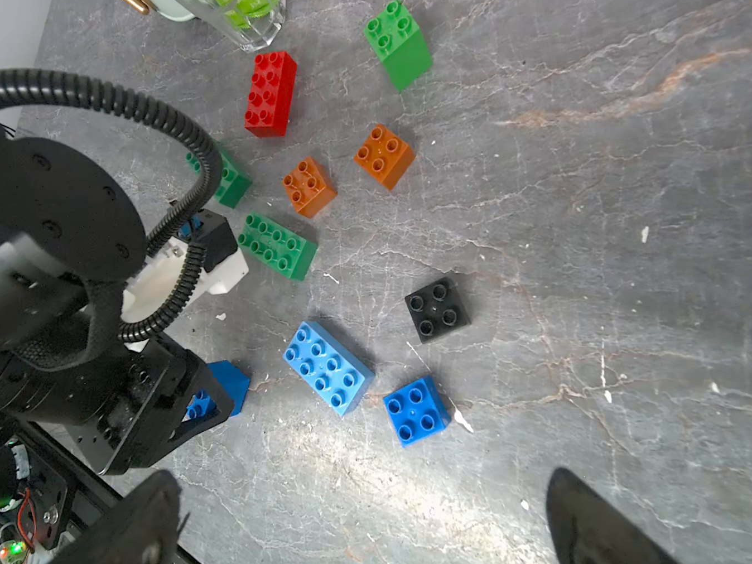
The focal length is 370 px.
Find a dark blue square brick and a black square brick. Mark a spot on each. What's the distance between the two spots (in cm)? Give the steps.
Dark blue square brick: at (416, 410), depth ≈ 24.0 cm
Black square brick: at (437, 309), depth ≈ 24.2 cm
Difference across the image ≈ 6.2 cm
Depth difference = 24.2 − 24.0 = 0.2 cm
Distance = √(difference across the image² + depth difference²) = √(6.2² + 0.2²) = 6.2 cm
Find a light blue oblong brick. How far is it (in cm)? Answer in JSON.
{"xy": [328, 366], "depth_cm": 26.6}
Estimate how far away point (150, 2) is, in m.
0.376
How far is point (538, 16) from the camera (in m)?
0.257
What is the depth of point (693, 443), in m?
0.197
